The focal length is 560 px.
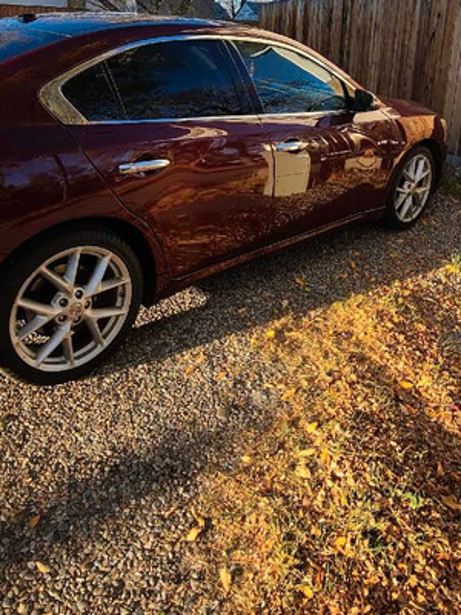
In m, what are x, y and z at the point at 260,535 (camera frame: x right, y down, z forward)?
(0.11, 0.74, 2.08)

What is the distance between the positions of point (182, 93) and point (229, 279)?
133 centimetres

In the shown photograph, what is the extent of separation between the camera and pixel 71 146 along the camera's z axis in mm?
2379

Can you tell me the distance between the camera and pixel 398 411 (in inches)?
103

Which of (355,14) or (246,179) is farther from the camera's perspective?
(355,14)

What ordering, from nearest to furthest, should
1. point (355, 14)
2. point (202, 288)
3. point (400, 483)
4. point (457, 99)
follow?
point (400, 483), point (202, 288), point (457, 99), point (355, 14)

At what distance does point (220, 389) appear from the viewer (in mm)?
2771

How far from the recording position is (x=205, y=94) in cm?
291

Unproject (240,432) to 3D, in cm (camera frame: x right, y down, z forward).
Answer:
(5, 50, 253)

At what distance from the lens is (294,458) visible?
239cm

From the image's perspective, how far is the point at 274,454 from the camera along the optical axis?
2.41 metres

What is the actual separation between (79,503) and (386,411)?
52.2 inches

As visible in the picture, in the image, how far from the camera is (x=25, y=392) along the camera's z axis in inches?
109

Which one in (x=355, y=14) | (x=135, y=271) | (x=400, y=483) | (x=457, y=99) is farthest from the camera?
(x=355, y=14)

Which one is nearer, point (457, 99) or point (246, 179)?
point (246, 179)

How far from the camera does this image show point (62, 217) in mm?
2397

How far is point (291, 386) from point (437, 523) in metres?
0.88

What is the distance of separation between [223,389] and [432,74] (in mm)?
5029

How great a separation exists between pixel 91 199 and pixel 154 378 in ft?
3.05

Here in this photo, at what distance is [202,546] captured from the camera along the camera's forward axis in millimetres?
2067

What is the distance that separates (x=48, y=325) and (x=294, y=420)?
1196 mm

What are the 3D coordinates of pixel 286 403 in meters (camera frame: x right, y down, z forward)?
(0.26, 0.41, 2.68)
